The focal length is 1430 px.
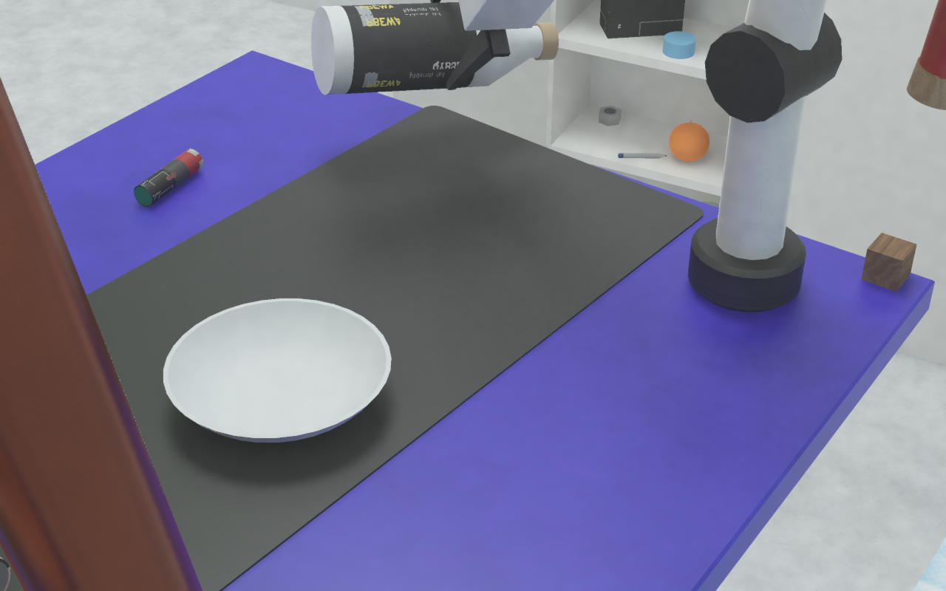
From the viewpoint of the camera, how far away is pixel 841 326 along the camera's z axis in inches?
38.42

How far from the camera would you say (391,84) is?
43.77 inches

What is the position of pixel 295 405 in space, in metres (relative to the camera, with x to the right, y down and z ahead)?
(-0.111, 0.069, 0.896)

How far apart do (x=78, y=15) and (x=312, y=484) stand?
302.9cm

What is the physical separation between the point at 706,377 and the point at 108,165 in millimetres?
523

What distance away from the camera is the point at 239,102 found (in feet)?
4.075

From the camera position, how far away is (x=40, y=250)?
1.232 feet

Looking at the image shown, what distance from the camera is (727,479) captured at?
33.48 inches

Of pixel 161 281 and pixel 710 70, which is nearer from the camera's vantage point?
pixel 710 70

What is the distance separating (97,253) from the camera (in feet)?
3.438

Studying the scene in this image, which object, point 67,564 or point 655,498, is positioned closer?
point 67,564

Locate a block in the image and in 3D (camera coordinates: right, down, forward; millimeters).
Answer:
(888, 261), at (291, -24, 1002)

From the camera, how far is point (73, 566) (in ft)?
1.429

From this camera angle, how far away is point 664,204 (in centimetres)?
110.2

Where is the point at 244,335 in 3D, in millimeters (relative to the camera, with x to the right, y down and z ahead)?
(-150, 26, 940)

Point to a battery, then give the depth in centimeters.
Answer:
(168, 177), 110.6 centimeters

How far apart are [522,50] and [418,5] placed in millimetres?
93

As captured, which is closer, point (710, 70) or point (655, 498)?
point (655, 498)

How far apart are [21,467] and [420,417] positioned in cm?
49.8
